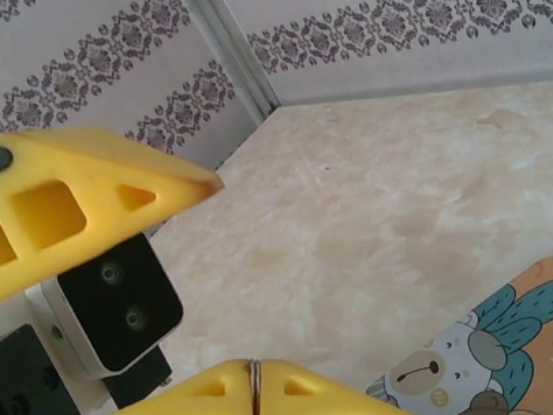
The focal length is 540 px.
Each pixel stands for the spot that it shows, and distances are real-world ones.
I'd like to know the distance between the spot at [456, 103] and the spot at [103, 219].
53.7 cm
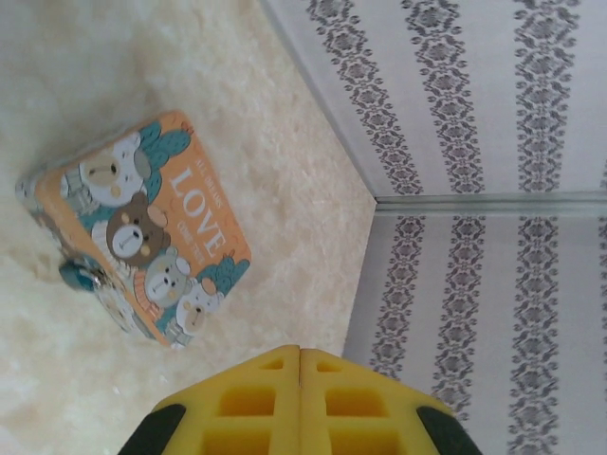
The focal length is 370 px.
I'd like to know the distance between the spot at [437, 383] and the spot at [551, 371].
19.6 cm
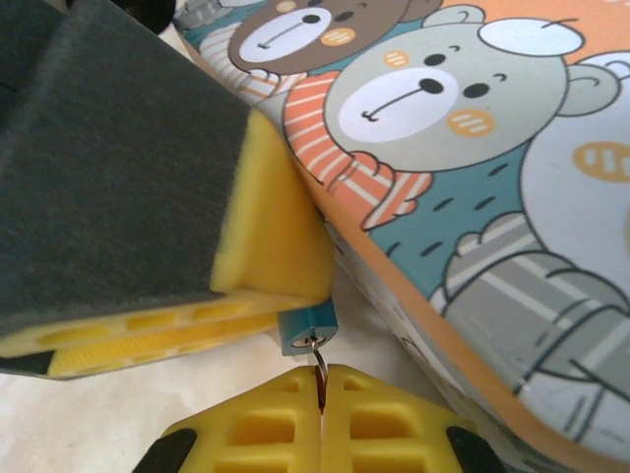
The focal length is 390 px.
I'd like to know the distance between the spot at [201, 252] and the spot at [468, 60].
6.2 cm
